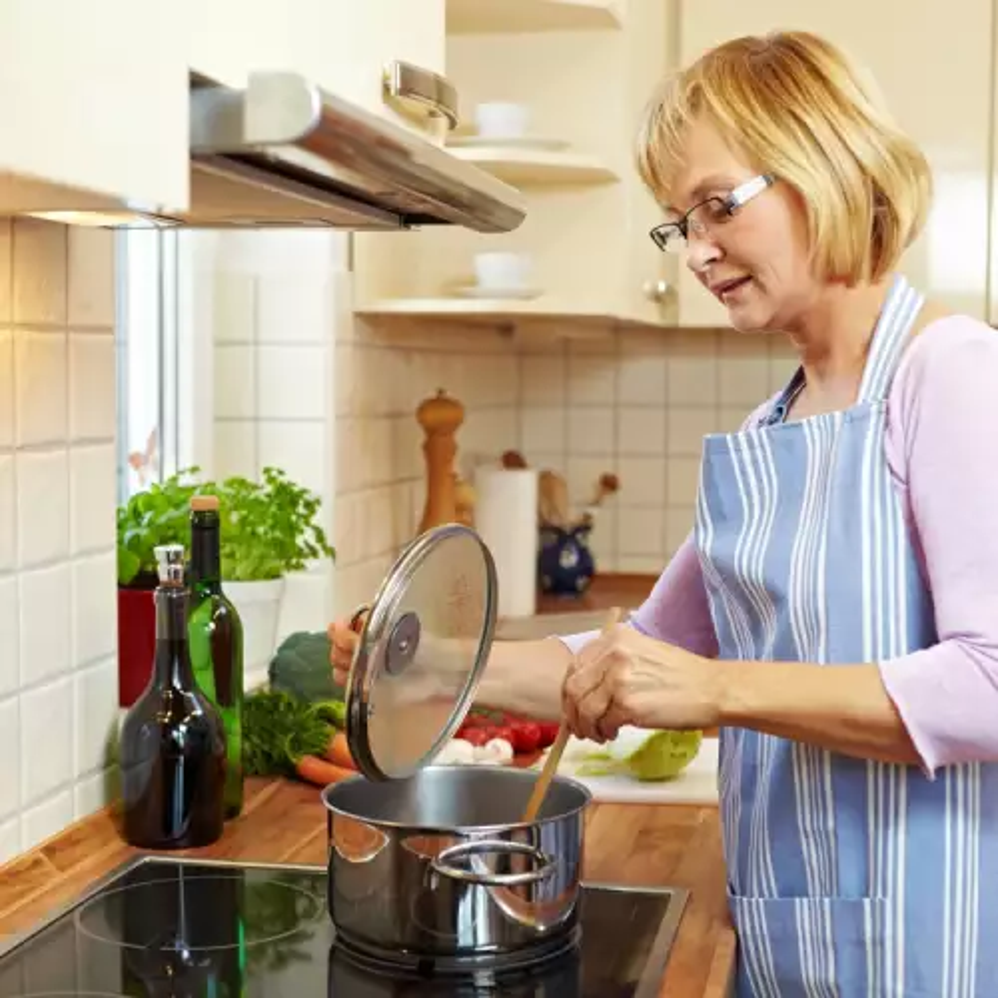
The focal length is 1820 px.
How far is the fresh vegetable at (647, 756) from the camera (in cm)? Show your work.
Opposite edges: (579, 756), (696, 756)
Real size: about 12.3 cm
Size in pixels = 696 - 579 = 117 px
Depth = focal length * real size / size in pixels = 1820 * 12.3 / 117 = 191.3 cm
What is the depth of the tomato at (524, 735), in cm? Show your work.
Opposite edges: (526, 721), (526, 753)
Real size: about 3.6 cm
Size in pixels = 753 - 721 = 32 px
Depth = focal length * real size / size in pixels = 1820 * 3.6 / 32 = 204.8 cm
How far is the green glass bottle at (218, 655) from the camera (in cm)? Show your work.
Opposite edges: (206, 494), (228, 817)
Real size: about 30.3 cm
Size in pixels = sqrt((228 - 206)^2 + (817 - 494)^2) = 324 px
Depth = focal length * real size / size in pixels = 1820 * 30.3 / 324 = 170.2 cm
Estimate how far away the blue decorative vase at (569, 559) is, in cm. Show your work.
Opposite edges: (573, 524), (573, 596)
Real size: about 13.2 cm
Size in pixels = 596 - 524 = 72 px
Depth = focal length * real size / size in pixels = 1820 * 13.2 / 72 = 333.7 cm
